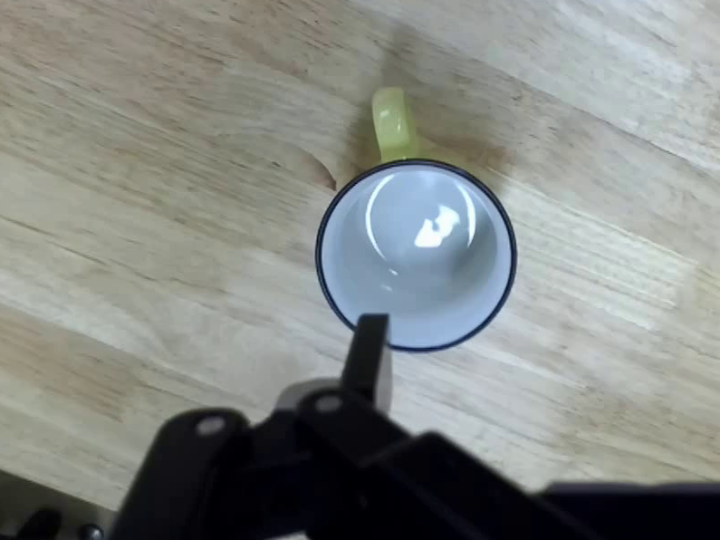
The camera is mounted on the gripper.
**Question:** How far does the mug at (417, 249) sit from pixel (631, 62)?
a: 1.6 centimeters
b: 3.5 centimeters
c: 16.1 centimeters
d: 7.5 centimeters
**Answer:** c

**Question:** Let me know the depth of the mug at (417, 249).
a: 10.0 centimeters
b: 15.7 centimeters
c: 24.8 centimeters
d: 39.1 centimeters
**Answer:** d

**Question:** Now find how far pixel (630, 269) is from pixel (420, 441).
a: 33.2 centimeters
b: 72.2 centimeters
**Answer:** a

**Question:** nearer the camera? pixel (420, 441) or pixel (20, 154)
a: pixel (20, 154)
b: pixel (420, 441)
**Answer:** b

